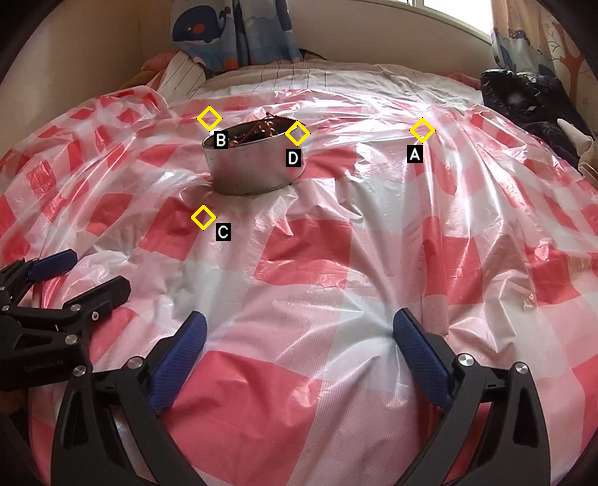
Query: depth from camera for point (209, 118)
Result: 0.285 m
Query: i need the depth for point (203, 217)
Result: 0.172 m
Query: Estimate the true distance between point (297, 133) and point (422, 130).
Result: 0.175 m
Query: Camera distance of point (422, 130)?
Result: 0.238 m
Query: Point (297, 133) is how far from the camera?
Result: 0.189 m
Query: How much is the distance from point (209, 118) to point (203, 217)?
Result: 0.214 m
